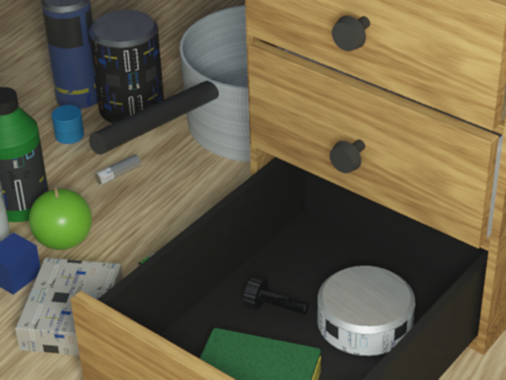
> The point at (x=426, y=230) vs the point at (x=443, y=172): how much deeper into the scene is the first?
Approximately 149 mm
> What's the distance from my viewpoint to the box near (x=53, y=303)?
Approximately 1105 mm
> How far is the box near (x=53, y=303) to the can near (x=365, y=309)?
Approximately 279 mm
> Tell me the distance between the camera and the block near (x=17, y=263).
Approximately 1144 mm
